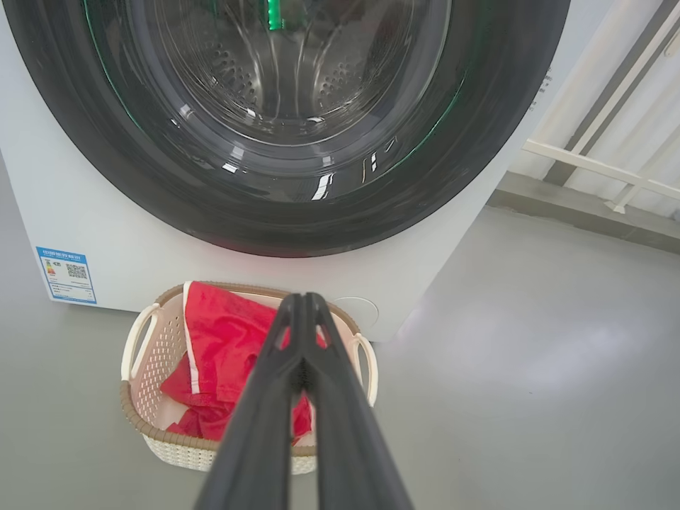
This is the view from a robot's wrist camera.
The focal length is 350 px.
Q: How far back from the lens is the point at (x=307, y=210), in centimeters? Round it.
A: 45 centimeters
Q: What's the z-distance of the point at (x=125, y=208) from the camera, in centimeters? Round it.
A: 43 centimeters
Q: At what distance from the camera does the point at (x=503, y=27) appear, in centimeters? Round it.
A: 35 centimeters
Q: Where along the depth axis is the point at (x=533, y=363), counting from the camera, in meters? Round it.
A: 0.87 meters
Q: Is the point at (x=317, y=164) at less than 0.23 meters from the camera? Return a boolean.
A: False
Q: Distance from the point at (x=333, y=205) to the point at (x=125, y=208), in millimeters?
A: 273 millimeters
